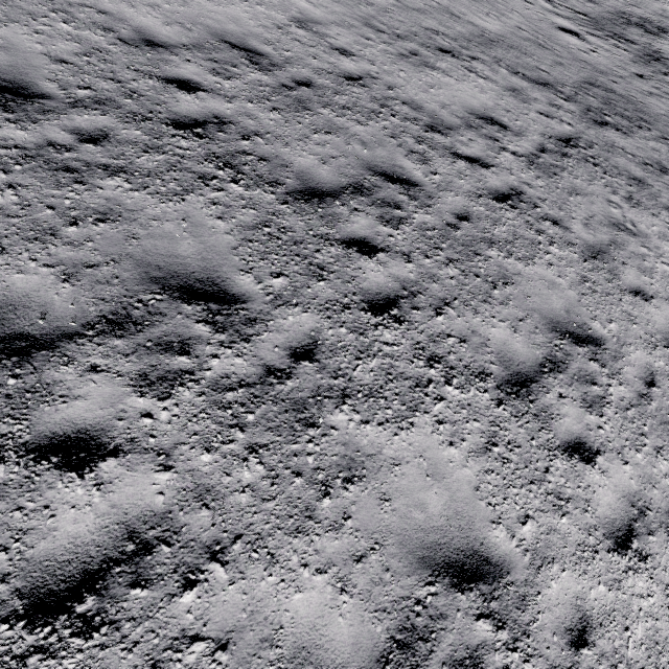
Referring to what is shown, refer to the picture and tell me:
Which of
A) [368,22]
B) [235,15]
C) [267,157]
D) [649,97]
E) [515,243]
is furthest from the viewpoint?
[649,97]

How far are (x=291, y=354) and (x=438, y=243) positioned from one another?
10.7 ft

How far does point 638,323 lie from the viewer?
610cm

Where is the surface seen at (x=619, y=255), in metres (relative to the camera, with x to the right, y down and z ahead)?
(5.92, -1.64, 6.96)

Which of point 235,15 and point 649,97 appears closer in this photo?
point 235,15

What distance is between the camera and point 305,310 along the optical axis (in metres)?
4.20

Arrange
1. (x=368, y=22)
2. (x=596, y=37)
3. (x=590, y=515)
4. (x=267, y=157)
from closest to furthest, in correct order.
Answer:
(x=590, y=515), (x=267, y=157), (x=368, y=22), (x=596, y=37)

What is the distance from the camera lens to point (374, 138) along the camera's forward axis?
6414 millimetres

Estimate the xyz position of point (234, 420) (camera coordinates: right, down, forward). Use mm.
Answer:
(-1007, 870, 3375)

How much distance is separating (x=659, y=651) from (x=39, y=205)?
8.54 metres

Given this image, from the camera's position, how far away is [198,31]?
21.0ft

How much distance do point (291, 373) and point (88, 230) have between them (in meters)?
2.88

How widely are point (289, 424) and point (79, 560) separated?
1.93m

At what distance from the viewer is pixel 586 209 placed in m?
7.41

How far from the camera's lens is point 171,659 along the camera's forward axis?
249 cm

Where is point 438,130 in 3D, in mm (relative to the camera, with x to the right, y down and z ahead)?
(2248, -4417, 7230)

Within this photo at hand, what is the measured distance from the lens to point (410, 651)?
2.95 m

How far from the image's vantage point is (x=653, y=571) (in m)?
4.05

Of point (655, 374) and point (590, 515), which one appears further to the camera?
point (655, 374)

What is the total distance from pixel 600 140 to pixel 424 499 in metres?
11.2

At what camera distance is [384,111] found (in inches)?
274

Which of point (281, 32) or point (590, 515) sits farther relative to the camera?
point (281, 32)

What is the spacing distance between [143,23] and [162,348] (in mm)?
6497
